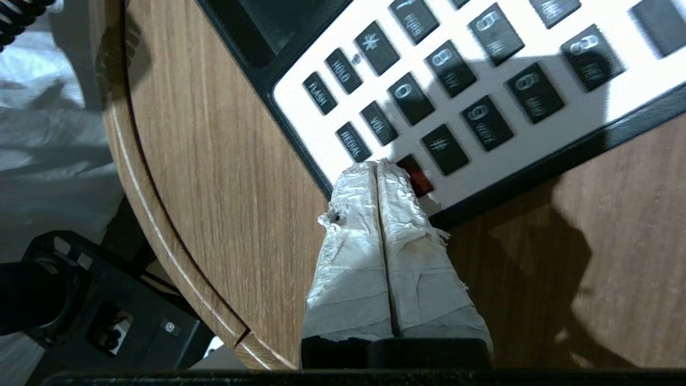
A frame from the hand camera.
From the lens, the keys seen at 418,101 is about 4.3 inches away.
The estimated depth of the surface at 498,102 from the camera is 3.9 inches.
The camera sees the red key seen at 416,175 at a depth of 4.6 inches.
